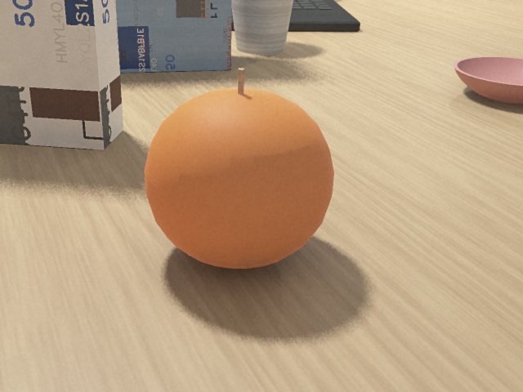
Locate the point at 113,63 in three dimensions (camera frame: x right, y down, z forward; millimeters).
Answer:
(-92, -83, 416)

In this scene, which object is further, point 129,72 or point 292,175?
point 129,72

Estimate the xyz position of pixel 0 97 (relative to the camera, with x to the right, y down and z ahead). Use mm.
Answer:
(-158, -60, 405)

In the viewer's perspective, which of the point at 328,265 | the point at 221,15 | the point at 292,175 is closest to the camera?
the point at 292,175

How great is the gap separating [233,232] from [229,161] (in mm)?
27

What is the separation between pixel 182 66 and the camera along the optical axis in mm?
587

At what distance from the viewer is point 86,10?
0.376 meters

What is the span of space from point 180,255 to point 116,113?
0.163 metres

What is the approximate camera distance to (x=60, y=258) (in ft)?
0.963

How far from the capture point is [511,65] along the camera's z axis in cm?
57.8

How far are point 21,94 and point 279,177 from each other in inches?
8.70

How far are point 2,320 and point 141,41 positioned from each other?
0.366 metres

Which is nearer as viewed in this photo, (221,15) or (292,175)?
(292,175)

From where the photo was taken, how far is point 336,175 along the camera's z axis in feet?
1.271

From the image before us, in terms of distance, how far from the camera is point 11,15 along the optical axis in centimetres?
38.2

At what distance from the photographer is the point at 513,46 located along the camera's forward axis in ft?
2.373

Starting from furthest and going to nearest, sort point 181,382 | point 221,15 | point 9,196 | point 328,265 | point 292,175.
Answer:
point 221,15 → point 9,196 → point 328,265 → point 292,175 → point 181,382

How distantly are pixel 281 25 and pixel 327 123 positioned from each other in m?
0.214

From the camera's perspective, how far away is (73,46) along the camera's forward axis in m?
0.386

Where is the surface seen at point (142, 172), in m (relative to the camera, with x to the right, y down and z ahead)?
(-0.068, -0.013, 0.383)

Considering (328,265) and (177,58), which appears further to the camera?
(177,58)

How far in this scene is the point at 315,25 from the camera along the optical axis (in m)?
0.763

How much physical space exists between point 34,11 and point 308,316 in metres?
0.243
